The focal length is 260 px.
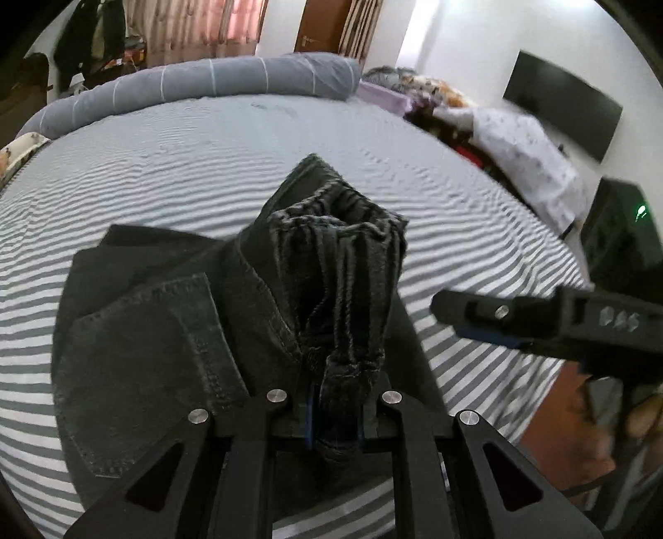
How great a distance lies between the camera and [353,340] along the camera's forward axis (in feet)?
0.25

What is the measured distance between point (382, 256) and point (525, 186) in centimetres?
167.8

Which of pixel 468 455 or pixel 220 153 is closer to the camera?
pixel 468 455

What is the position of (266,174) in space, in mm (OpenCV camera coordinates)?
(-91, -143, 318)

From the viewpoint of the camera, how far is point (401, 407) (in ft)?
0.23

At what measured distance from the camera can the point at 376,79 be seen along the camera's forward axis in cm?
197.8

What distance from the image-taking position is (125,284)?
15.3 cm

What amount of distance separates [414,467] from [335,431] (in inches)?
1.63

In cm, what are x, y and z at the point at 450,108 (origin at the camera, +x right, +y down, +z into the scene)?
(92.5, -136.4, 152.3)

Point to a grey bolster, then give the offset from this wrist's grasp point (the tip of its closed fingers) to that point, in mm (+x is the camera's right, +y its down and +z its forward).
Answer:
(206, 83), offset (-447, -727, 481)

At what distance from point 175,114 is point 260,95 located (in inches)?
14.23

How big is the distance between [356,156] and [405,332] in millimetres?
367

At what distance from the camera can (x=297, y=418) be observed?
69 millimetres

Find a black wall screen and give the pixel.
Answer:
(563,103)

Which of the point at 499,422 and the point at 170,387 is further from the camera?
the point at 499,422

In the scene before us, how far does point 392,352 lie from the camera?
174 millimetres

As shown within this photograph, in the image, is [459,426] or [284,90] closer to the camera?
[459,426]

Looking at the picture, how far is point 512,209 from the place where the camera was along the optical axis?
1.662 ft

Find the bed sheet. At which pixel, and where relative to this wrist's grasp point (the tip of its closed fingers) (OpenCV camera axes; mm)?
(206, 165), offset (-183, -200, 178)

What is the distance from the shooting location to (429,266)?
267 millimetres
